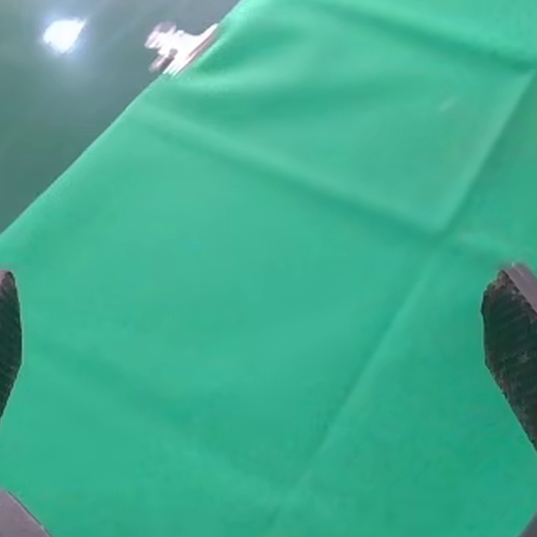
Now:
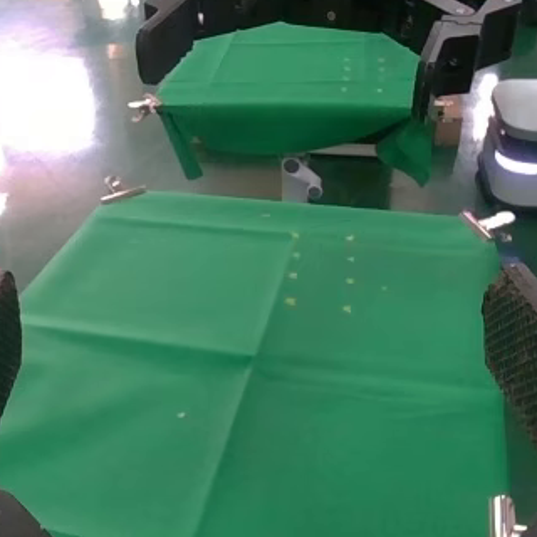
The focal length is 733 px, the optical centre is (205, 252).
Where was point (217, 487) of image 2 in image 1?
[487, 179]
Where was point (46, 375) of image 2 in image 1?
[306, 39]
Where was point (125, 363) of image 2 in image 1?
[396, 44]
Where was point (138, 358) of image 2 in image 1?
[411, 41]
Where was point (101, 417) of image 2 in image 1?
[369, 90]
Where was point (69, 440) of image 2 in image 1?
[335, 106]
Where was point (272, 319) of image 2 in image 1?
out of view
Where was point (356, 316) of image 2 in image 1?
out of view
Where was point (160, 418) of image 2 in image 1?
[431, 104]
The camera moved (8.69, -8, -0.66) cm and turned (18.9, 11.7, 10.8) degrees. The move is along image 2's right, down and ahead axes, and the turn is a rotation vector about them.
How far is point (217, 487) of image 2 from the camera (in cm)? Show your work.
In image 1: (487, 179)
Lens distortion: small
Without the rotation = (487, 179) rotated by (-18.9, -11.7, -10.8) degrees = (332, 384)
Disparity in x = 332 - 217 = 115 px
Pixels from centre = 332 - 205 = 127 px
Depth = (focal length × move right - pixels from centre × move ahead) / disparity = (733 × 8.69 - 127 × (-0.66)) / 115 = (6369.77 - (-83.82)) / 115 = 6453.59 / 115 = 56.1 cm
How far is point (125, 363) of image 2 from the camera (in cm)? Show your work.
In image 1: (396, 44)
Lens distortion: small
Without the rotation = (396, 44) rotated by (-18.9, -11.7, -10.8) degrees = (220, 277)
Disparity in x = 220 - 125 = 95 px
Pixels from centre = 220 - 205 = 15 px
Depth = (focal length × move right - pixels from centre × move ahead) / disparity = (733 × 8.69 - 15 × (-0.66)) / 95 = (6369.77 - (-9.9)) / 95 = 6379.67 / 95 = 67.2 cm
